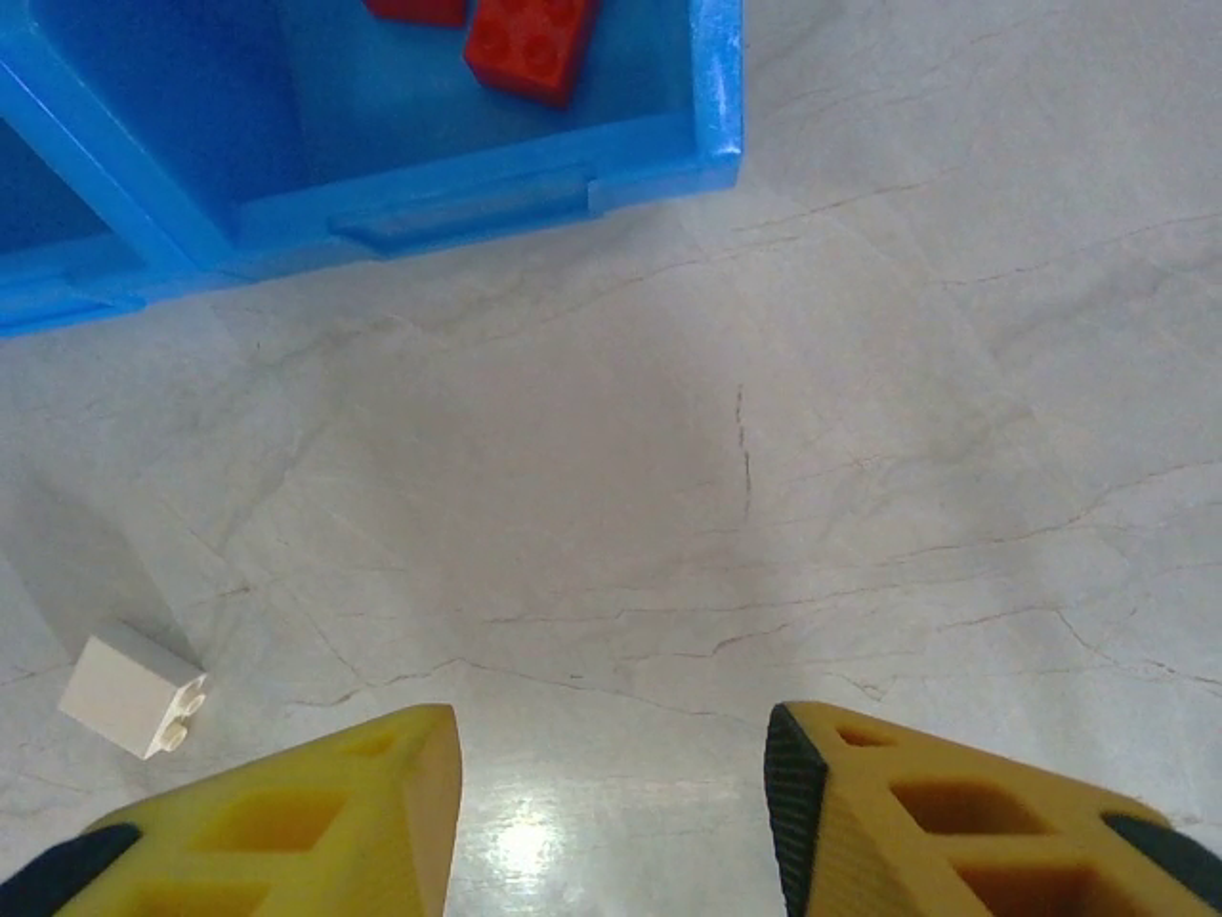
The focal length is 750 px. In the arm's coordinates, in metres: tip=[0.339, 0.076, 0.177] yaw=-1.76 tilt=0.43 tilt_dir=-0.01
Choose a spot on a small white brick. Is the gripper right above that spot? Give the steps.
Small white brick: pixel (134, 692)
Spot straight below the gripper: (650, 546)
Offset right in the image ≈ -0.183 m
Offset up in the image ≈ -0.051 m
Image right, in the arm's axes = (cos(yaw), sin(yaw)) = (cos(-1.76), sin(-1.76)) = (-0.188, -0.982)
Image up, in the arm's axes = (-sin(yaw), cos(yaw)) = (0.982, -0.188)
Move = offset right * image right + offset up * image up = -0.183 * (-0.188, -0.982) + (-0.051) * (0.982, -0.188) = (-0.016, 0.189) m
Goal = tip + move = (0.339, 0.076) + (-0.016, 0.189) = (0.323, 0.265) m
Distance to move = sqrt((-0.016)^2 + 0.189^2) = 0.190 m
Lined up (within 0.02 m)? 0.190 >= 0.02, so no
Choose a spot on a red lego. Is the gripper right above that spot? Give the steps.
Red lego: pixel (527, 46)
Spot straight below the gripper: (650, 546)
Offset right in the image ≈ -0.035 m
Offset up in the image ≈ 0.156 m
Image right, in the arm's axes = (cos(yaw), sin(yaw)) = (cos(-1.76), sin(-1.76)) = (-0.188, -0.982)
Image up, in the arm's axes = (-sin(yaw), cos(yaw)) = (0.982, -0.188)
Move = offset right * image right + offset up * image up = -0.035 * (-0.188, -0.982) + 0.156 * (0.982, -0.188) = (0.160, 0.005) m
Goal = tip + move = (0.339, 0.076) + (0.160, 0.005) = (0.499, 0.081) m
Distance to move = sqrt(0.160^2 + 0.005^2) = 0.160 m
Lined up (within 0.02 m)? 0.160 >= 0.02, so no
